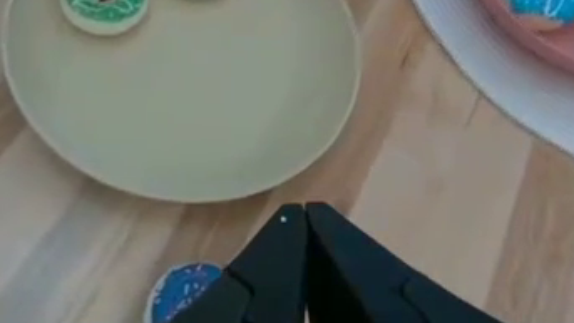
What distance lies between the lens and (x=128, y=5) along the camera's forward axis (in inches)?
11.82

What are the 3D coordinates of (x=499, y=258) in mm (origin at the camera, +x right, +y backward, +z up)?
(121, -318, -55)

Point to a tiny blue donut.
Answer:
[179, 295]

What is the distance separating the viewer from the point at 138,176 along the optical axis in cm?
26.9

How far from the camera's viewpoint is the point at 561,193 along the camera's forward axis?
34.7cm

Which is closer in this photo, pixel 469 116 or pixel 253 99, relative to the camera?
pixel 253 99

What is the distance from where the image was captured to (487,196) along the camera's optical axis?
0.333 meters

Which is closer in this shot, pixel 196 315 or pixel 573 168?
pixel 196 315

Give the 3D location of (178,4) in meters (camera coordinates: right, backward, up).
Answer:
(-0.067, -0.325, 0.096)

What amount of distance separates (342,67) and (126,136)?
130 mm

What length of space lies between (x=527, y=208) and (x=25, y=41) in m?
0.305

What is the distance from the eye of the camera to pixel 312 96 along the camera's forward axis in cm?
31.6

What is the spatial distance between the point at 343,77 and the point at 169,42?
0.342 feet

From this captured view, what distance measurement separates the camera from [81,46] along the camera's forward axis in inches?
11.68

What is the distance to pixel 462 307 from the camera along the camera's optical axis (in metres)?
0.067

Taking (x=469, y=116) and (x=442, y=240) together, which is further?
(x=469, y=116)

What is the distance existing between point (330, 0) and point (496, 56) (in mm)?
127

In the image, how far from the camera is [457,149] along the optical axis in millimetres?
341
